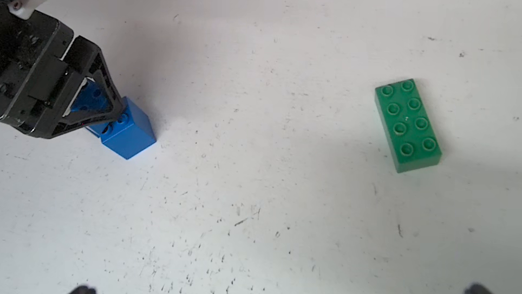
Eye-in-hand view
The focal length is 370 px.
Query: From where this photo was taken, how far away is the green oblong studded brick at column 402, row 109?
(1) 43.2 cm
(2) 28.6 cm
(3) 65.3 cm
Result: (2) 28.6 cm
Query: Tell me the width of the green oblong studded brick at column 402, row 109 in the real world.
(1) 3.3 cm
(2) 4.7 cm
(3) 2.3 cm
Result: (1) 3.3 cm
